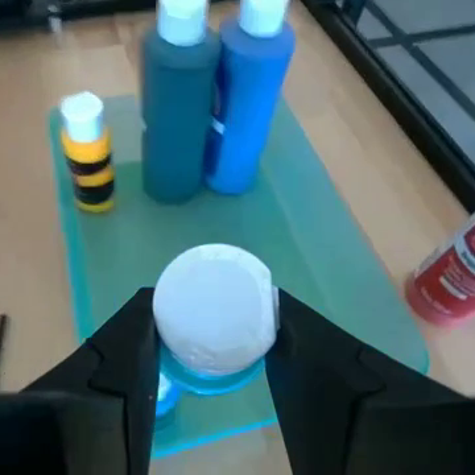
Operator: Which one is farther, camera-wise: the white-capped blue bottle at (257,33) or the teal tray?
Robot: The teal tray.
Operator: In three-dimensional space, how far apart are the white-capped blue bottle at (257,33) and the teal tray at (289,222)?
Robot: 16 centimeters.
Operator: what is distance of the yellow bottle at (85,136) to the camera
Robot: 28 centimeters.
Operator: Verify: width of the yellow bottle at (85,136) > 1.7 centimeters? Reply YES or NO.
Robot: YES.
